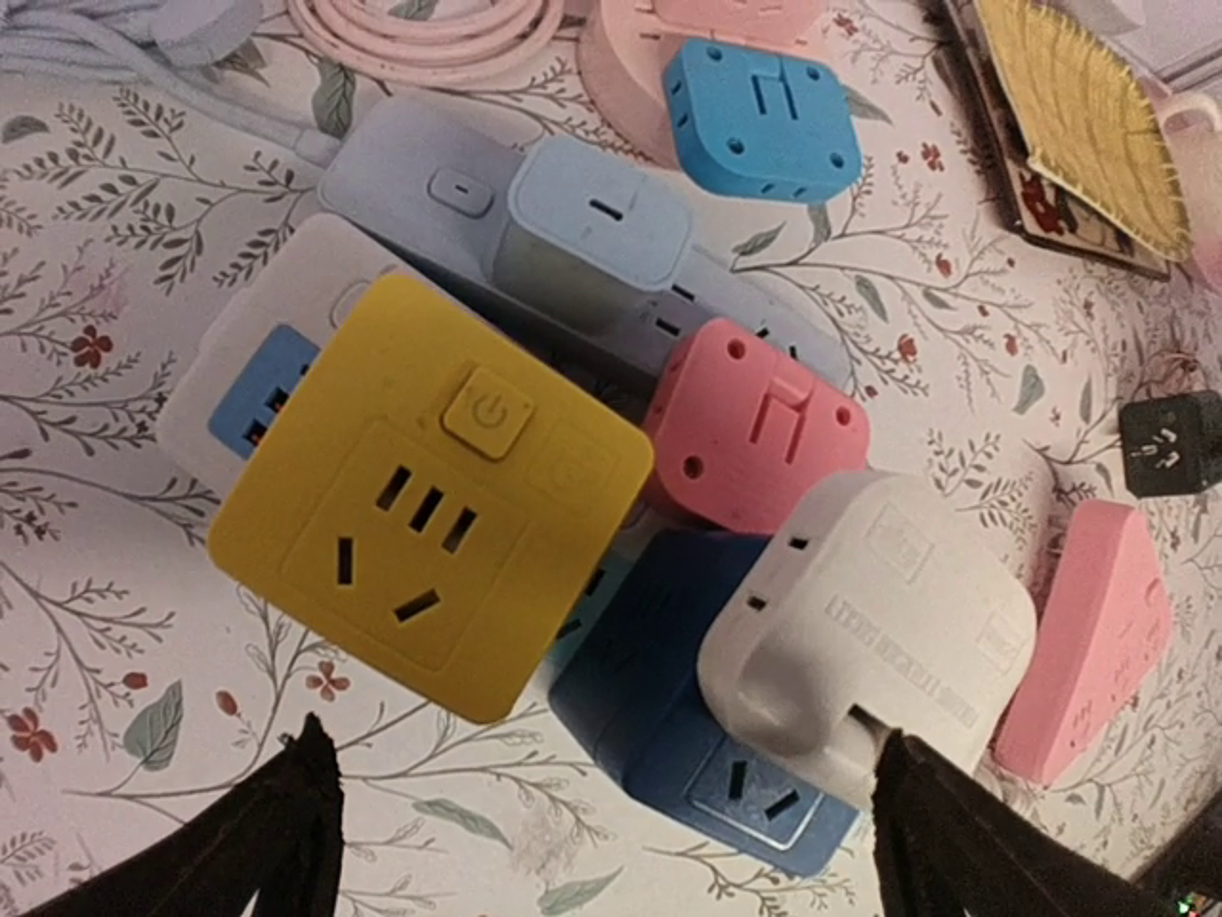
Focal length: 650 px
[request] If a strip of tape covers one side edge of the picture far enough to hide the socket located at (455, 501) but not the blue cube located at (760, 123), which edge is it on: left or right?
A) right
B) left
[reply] B)
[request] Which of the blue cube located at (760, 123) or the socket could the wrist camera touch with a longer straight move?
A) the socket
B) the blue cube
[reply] B)
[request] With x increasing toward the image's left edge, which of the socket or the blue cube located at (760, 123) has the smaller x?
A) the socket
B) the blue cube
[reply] B)
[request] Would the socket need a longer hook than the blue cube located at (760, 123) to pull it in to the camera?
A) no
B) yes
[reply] A)
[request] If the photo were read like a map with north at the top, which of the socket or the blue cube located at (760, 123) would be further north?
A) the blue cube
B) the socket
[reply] A)
